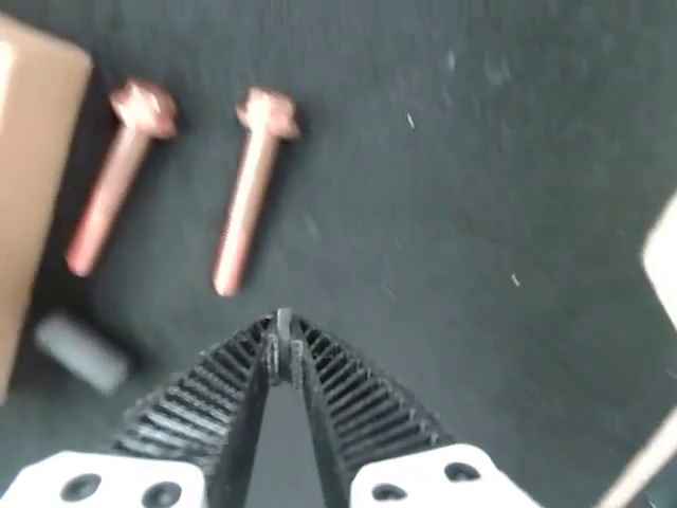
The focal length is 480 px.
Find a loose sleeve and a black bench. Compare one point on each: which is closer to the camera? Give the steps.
Loose sleeve: at (80, 352), depth ≈ 18.3 cm
Black bench: at (476, 159), depth ≈ 15.8 cm
Compare the depths: 15.8 < 18.3
Answer: black bench
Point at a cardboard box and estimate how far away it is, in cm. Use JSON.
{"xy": [26, 180], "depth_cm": 15.9}
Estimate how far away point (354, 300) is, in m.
0.176
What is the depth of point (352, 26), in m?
0.147
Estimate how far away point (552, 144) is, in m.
0.155
